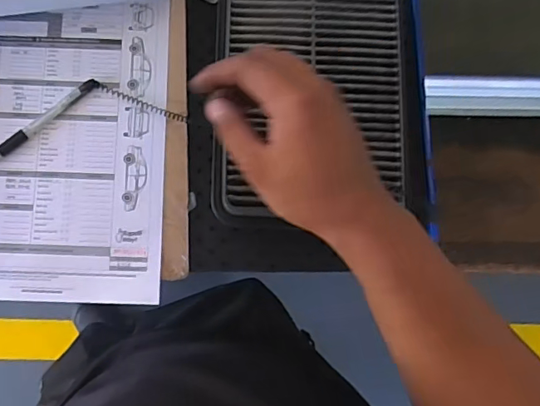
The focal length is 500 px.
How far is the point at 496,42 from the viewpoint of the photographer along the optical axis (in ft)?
6.00

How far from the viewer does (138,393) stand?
40.6 centimetres

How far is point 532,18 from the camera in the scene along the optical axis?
5.724 ft

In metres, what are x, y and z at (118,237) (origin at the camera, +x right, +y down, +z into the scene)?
(-0.140, 0.032, 0.444)

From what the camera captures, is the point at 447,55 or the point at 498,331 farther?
the point at 447,55

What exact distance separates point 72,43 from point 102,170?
131 mm

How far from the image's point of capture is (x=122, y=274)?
1.439ft

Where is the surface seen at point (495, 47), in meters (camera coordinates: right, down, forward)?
(0.733, -0.519, 1.833)

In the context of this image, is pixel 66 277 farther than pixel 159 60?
No

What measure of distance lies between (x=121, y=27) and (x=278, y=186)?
266 mm

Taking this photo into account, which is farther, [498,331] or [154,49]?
[154,49]

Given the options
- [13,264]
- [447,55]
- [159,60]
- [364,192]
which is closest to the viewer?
[364,192]

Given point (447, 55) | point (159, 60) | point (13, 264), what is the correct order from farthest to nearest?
point (447, 55) → point (159, 60) → point (13, 264)

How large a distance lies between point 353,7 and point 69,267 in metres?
0.35

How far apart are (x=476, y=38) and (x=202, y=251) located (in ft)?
5.58

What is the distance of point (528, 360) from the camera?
0.34 m

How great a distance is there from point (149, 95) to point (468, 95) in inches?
64.07

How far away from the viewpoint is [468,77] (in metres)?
1.91

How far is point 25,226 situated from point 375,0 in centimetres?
38.0

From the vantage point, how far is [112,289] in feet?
1.42

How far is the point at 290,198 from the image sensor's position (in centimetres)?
32.8

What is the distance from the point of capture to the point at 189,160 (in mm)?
467

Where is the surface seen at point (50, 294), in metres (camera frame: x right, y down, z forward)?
(-0.197, 0.083, 0.423)
